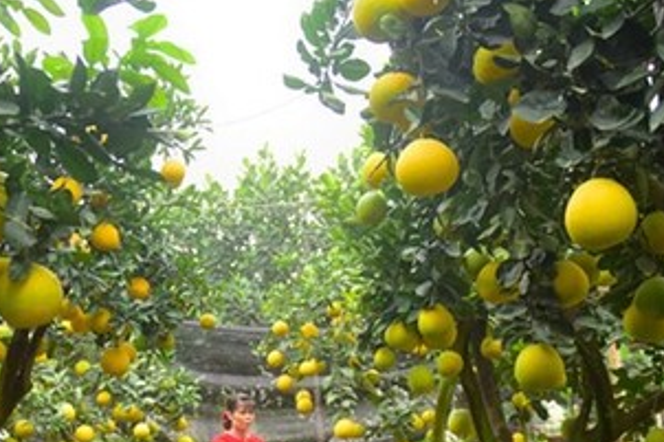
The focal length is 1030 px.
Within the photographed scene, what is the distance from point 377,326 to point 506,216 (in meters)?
2.13

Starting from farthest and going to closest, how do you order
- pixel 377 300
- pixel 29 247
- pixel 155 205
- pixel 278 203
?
pixel 278 203
pixel 155 205
pixel 377 300
pixel 29 247

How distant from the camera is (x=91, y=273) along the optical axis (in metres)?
4.25

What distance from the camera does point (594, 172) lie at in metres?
1.93

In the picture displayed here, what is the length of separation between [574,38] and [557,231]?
2.05 feet

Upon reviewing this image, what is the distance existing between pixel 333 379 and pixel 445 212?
5371 millimetres

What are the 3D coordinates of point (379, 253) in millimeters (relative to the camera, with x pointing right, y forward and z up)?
(193, 4416, -142)

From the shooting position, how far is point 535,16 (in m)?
1.84

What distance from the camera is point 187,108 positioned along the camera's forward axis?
219 inches

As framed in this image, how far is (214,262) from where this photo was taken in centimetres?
1308

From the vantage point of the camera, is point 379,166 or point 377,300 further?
point 377,300

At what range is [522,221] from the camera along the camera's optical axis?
82.9 inches

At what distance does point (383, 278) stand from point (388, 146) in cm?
195

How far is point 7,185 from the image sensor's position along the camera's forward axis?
1.74 meters

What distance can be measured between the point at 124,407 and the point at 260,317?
5.15m

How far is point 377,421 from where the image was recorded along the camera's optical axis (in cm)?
806

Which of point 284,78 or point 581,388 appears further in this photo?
point 581,388

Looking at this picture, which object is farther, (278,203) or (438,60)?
(278,203)

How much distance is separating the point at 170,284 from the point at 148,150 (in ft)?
10.9

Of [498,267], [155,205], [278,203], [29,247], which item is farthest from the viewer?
[278,203]

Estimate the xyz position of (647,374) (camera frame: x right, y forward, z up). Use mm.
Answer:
(1302, 4460, -648)

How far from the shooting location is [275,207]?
1363 cm

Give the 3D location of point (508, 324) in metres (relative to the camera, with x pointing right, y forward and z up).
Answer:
(0.45, 2.73, -0.27)
